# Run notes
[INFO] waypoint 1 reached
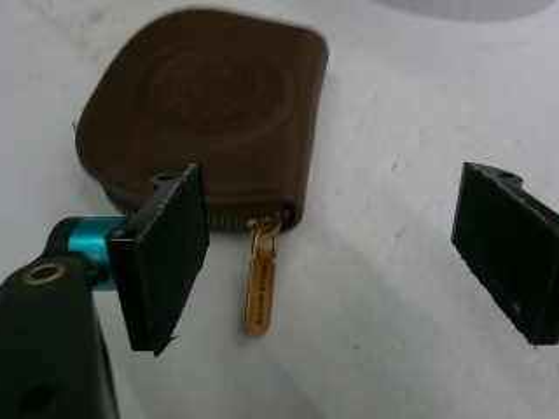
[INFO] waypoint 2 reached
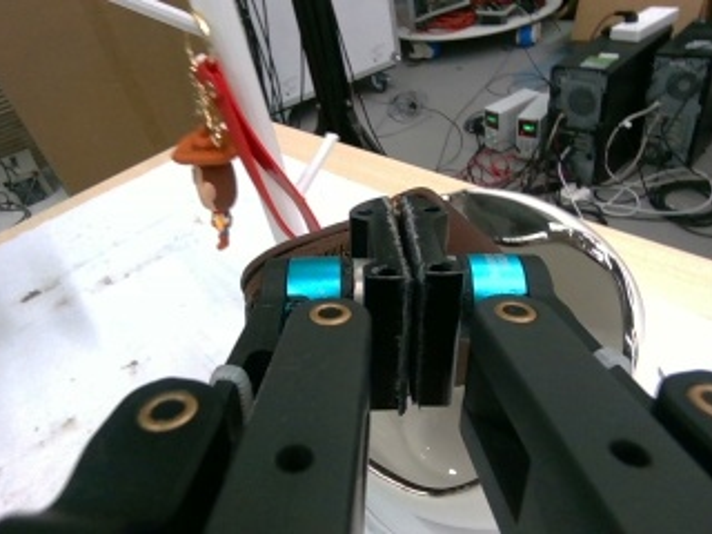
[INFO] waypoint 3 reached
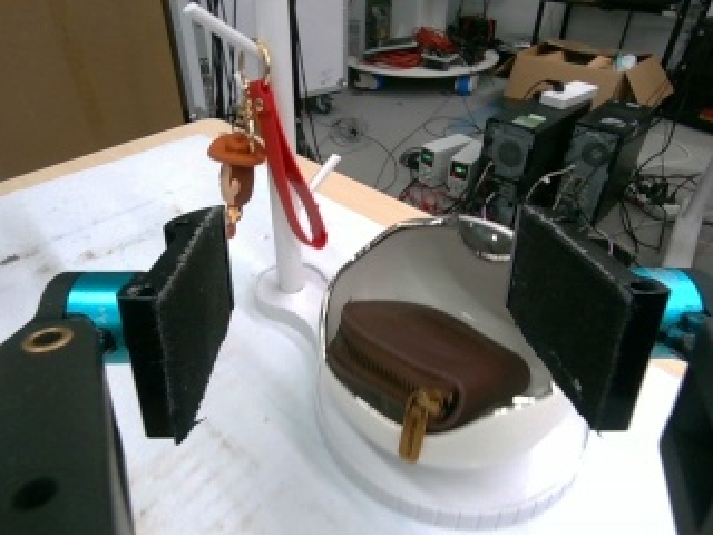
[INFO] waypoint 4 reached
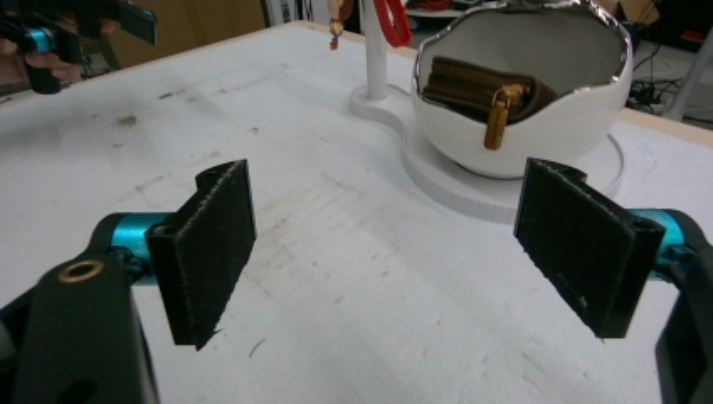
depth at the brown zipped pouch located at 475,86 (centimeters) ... 21.1
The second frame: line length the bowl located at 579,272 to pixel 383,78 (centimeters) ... 251.1
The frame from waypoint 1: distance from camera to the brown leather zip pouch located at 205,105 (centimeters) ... 13.8
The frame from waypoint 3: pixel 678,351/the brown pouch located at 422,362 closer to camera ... pixel 678,351
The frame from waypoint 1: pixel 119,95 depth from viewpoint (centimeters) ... 14.1
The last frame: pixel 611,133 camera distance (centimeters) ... 32.0
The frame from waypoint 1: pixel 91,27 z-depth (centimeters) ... 21.7
